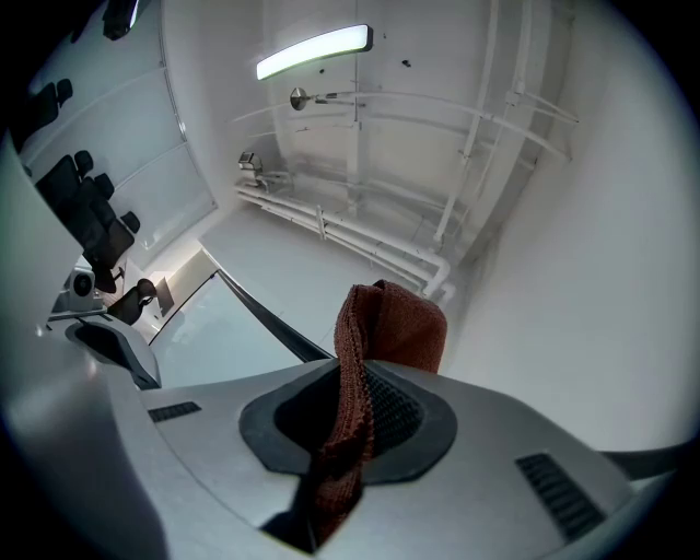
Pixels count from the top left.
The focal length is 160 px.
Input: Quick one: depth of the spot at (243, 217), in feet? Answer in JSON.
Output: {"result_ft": 8.1}
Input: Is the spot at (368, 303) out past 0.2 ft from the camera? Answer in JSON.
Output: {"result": true}
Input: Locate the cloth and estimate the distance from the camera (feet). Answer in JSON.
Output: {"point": [382, 328], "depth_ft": 0.4}
